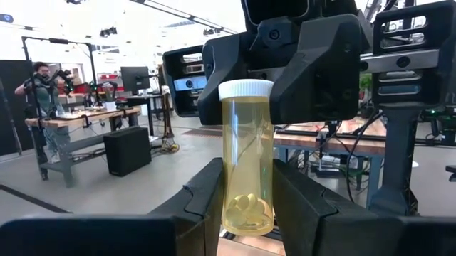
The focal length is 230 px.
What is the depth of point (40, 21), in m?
4.352
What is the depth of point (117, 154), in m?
3.044
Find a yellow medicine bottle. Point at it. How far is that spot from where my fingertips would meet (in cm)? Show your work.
Where the fingertips would meet: pixel (250, 170), depth ≈ 11.0 cm
Yellow medicine bottle: pixel (247, 217), depth ≈ 9.2 cm
Ahead = object depth - fingertip depth = 9.2 - 11.0 = -1.8 cm
Right of the fingertips ≈ -0.3 cm
Down from the fingertips ≈ 1.6 cm
Total distance = √(ahead² + right² + down²) = √((-1.8)² + (-0.3)² + 1.6²) = 2.4 cm
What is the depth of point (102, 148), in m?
3.651
